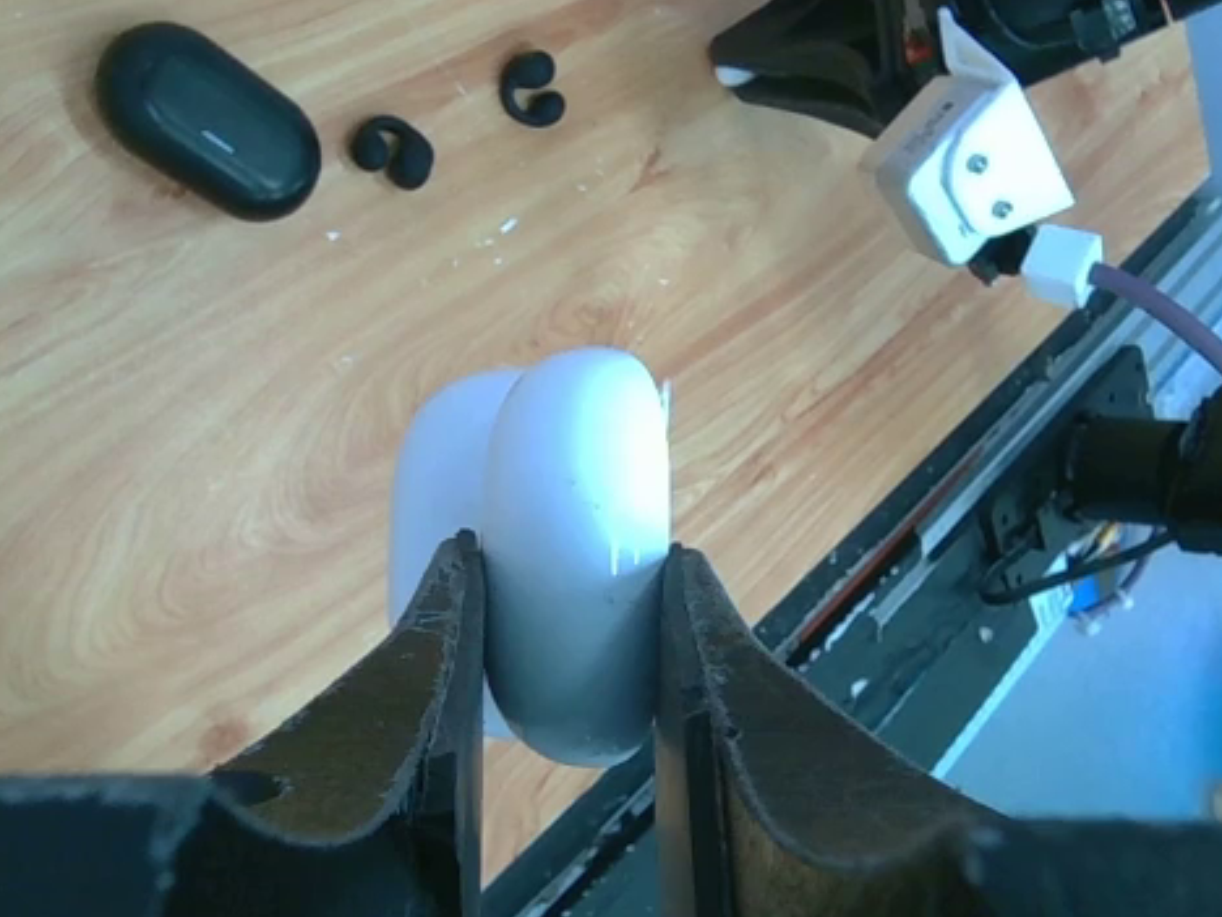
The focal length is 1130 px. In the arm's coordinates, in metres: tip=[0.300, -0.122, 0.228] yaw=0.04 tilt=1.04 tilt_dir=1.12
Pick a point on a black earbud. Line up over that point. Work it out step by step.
Black earbud: pixel (390, 147)
Spot straight below the gripper: (104, 473)
Offset right in the picture ≈ 0.088 m
Offset up in the picture ≈ 0.105 m
Picture right, in the arm's axes = (cos(yaw), sin(yaw)) = (cos(0.04), sin(0.04)) = (0.999, 0.040)
Picture up, in the arm's axes = (-sin(yaw), cos(yaw)) = (-0.040, 0.999)
Move = offset right * picture right + offset up * picture up = 0.088 * (0.999, 0.040) + 0.105 * (-0.040, 0.999) = (0.084, 0.108) m
New position = tip + move = (0.300, -0.122) + (0.084, 0.108) = (0.384, -0.014) m
Length of the move = sqrt(0.084^2 + 0.108^2) = 0.137 m
Already lined up (within 0.02 m)? 0.137 >= 0.02, so no
